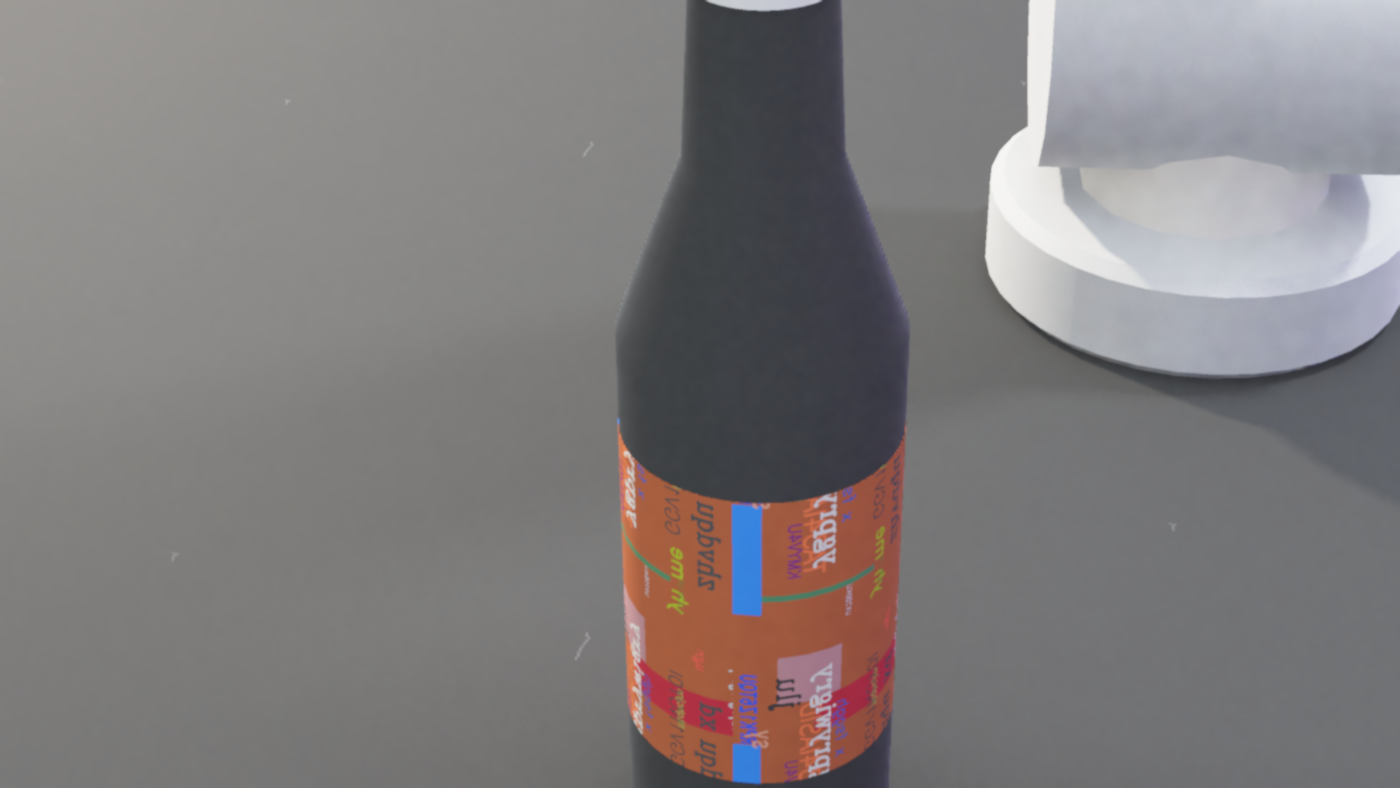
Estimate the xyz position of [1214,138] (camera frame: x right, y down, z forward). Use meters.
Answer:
(0.150, -0.074, 0.678)

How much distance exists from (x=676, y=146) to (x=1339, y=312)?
25.0 cm

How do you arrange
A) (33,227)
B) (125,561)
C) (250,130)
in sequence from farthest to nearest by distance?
(250,130), (33,227), (125,561)

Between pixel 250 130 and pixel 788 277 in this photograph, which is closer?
pixel 788 277

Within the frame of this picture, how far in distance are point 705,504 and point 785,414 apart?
2.8 cm

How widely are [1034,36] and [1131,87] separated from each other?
7.2cm

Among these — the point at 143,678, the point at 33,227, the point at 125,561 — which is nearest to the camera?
the point at 143,678

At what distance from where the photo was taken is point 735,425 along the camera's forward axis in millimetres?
451

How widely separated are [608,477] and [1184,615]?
0.166m

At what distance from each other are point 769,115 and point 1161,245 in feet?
0.983

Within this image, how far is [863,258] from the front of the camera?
452mm

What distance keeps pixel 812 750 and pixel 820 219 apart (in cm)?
12.4

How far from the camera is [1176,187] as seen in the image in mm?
698

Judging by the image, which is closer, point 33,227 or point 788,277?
point 788,277

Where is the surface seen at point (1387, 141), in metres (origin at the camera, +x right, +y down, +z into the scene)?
(0.199, -0.073, 0.674)

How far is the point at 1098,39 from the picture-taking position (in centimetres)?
66.0

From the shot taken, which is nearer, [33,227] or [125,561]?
[125,561]

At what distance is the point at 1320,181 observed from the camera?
71.2 centimetres

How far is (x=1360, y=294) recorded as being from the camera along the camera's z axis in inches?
27.48

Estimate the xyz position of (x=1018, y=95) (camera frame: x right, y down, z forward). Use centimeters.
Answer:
(11.8, -11.1, 86.3)

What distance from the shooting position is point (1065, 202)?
0.724 meters

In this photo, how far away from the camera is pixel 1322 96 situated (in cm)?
66.4

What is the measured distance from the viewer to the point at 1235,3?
2.146 ft
